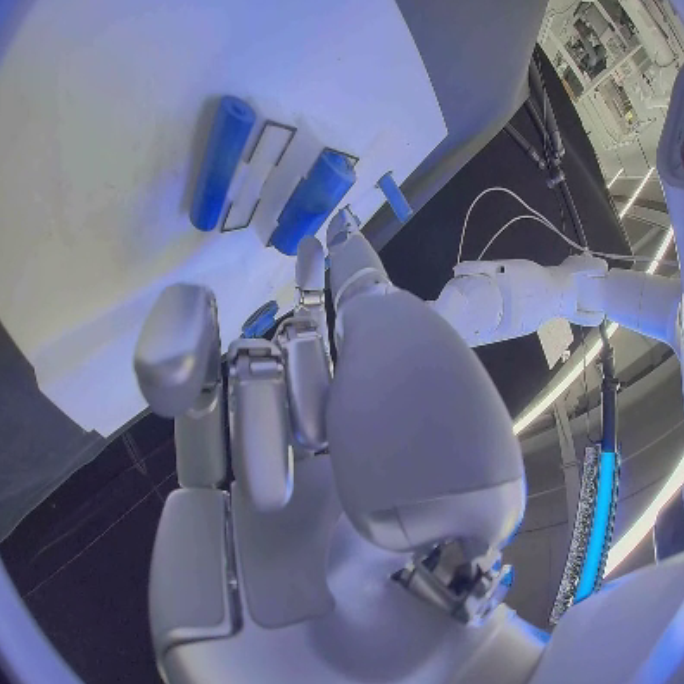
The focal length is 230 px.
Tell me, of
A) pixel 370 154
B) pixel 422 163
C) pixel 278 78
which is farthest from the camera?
pixel 422 163

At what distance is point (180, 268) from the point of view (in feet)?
0.375

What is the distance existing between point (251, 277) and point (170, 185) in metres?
0.124

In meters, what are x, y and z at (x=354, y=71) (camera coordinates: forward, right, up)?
(0.080, 0.005, 0.102)

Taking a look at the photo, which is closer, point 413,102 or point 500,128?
point 413,102

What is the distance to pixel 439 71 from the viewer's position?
0.107 m

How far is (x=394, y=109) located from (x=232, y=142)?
0.116m

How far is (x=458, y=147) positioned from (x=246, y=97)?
1.260 ft

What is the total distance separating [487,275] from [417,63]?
0.294 metres

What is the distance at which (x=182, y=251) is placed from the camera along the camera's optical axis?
105 millimetres

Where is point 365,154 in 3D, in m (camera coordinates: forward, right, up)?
(0.148, 0.017, 0.110)

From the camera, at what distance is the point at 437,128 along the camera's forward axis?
186 mm

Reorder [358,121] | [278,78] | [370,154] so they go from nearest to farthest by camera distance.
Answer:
[278,78]
[358,121]
[370,154]

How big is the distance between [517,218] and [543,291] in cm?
28.8

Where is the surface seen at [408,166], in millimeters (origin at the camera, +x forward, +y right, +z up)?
(229, 76, 160)

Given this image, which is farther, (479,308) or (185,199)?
(479,308)

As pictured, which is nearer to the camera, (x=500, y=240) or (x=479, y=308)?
(x=479, y=308)

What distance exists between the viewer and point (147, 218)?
0.240 ft

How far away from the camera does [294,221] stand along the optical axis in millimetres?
120

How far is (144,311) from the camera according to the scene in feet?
0.378

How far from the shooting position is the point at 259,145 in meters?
0.078

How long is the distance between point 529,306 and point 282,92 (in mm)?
415

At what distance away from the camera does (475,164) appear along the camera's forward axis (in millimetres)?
484
